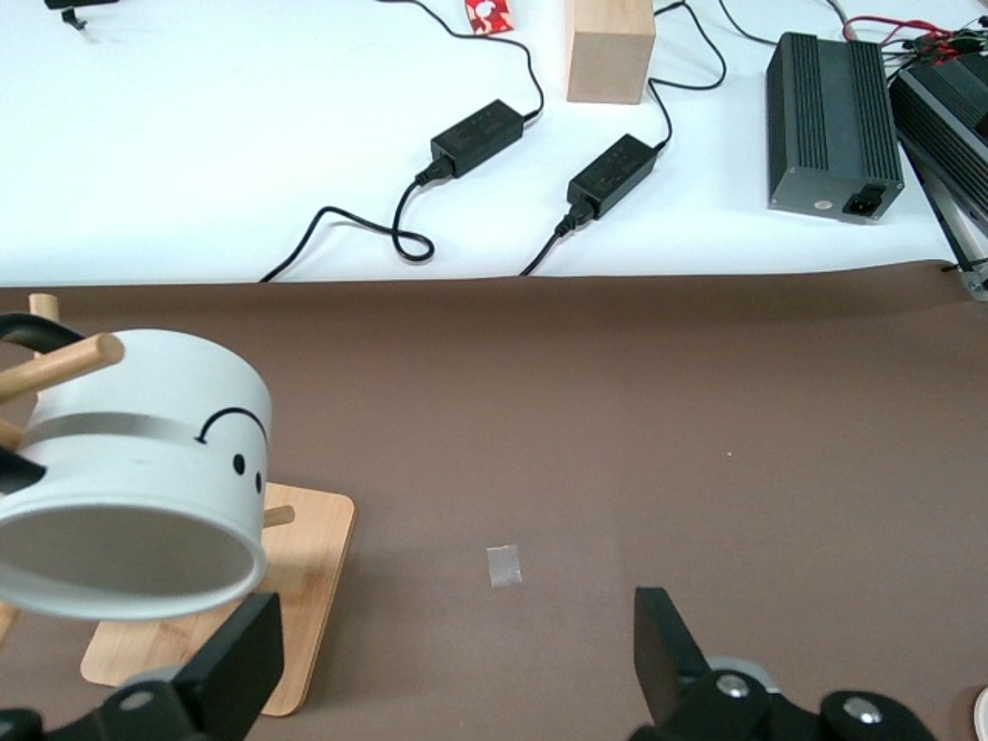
Input: I need to line up with the cup. How far sideways?
Output: Maybe 0.106m to the left.
Input: Along the gripper's pointing direction, how far is the fingertip plane from the cup?
Output: Roughly 0.034m.
